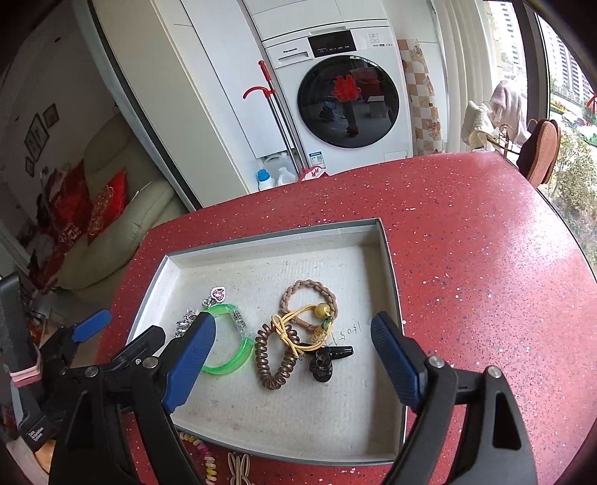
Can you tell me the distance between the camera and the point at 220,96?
0.843m

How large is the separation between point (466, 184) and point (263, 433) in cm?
38.1

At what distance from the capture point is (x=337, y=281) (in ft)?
0.727

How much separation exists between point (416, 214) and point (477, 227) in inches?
3.17

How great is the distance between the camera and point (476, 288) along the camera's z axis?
6.46 inches

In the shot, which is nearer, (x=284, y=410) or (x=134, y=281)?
(x=284, y=410)

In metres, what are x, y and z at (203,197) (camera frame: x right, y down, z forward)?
(-0.426, -0.277, 1.023)

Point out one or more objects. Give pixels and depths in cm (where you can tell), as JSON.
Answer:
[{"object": "braided brown band", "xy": [309, 294]}, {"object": "bead", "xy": [322, 310], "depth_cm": 19.2}, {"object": "colourful spiral tie", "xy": [211, 465]}, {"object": "red speckled table", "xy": [485, 242], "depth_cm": 18.6}, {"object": "beige clip", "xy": [238, 466]}, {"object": "small pink-stone charm", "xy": [218, 293], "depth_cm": 24.5}]

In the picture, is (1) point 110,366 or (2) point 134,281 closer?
(1) point 110,366

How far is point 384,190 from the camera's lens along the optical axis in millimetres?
292

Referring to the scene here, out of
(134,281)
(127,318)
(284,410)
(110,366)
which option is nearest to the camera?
(110,366)

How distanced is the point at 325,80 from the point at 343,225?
962mm

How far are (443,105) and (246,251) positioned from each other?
134.9 centimetres

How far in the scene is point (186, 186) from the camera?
0.982 m

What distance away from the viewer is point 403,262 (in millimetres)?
213

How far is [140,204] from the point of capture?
0.811 meters

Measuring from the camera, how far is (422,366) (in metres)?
0.067

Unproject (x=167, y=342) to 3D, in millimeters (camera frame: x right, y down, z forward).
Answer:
(-152, 108, 237)
